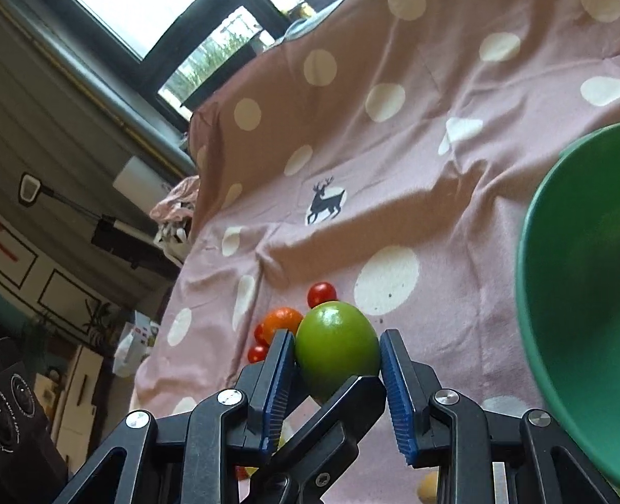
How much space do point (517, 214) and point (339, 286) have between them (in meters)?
0.181

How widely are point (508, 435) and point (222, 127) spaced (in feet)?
2.333

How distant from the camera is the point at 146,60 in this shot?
1.051 metres

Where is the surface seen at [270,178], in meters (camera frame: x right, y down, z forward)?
(-0.077, -0.141, 0.595)

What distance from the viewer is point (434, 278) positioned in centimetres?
24.0

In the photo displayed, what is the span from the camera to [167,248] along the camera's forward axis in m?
0.801

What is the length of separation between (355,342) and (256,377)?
34mm

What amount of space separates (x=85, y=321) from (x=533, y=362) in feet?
8.383

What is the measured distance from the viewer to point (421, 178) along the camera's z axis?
27.7cm

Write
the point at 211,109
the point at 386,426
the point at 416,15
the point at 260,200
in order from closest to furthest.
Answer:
the point at 386,426 → the point at 416,15 → the point at 260,200 → the point at 211,109

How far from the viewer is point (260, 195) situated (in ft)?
1.893

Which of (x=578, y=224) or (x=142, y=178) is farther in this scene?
(x=142, y=178)

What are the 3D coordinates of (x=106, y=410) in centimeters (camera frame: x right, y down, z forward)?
(-134.3, 100.3, 154.5)

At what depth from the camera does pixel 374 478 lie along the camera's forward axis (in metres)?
0.171

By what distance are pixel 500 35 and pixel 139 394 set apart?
2.620 feet

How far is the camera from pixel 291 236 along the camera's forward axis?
0.364 m

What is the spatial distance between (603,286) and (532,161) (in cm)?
11.6

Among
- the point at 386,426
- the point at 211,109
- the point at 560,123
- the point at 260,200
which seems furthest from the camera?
the point at 211,109

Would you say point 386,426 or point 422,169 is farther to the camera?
point 422,169

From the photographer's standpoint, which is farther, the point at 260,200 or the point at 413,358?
the point at 260,200

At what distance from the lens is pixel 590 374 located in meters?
0.110

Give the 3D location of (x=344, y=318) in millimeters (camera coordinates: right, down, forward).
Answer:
(12, 23, 106)

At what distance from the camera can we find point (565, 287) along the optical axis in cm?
12.8
